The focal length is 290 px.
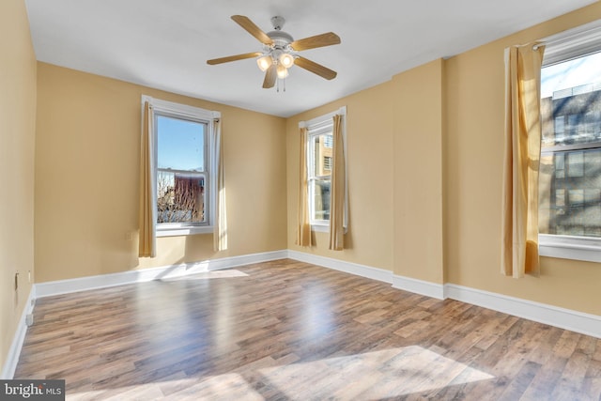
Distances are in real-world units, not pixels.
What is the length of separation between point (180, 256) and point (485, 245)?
13.2 ft

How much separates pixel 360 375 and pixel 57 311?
303 centimetres

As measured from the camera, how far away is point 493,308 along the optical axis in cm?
295

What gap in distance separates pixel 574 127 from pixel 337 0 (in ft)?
7.70

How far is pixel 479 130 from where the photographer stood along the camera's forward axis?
3.08m

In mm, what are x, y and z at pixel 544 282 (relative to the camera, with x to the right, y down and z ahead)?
(2216, 743, 2654)

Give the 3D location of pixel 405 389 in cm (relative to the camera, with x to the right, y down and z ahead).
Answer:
(62, 113, 174)

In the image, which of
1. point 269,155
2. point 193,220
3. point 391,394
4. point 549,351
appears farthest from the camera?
point 269,155

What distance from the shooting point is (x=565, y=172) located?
8.57ft

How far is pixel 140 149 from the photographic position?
4066 millimetres

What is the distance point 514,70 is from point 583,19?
572 mm

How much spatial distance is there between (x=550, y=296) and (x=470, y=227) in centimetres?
88

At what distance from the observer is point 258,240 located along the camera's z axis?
5.37 metres

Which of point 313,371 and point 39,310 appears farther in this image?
point 39,310

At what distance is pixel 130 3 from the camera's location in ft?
7.90

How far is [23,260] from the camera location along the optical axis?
2.53 meters

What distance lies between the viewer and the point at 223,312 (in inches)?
116

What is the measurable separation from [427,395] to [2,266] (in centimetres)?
256

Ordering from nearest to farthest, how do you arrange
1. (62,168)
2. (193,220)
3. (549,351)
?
(549,351)
(62,168)
(193,220)

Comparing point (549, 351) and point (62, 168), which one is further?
point (62, 168)

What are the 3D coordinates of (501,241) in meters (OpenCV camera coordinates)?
(1.93, 0.40, 2.79)

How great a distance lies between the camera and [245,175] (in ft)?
17.1

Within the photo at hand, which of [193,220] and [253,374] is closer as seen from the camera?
[253,374]
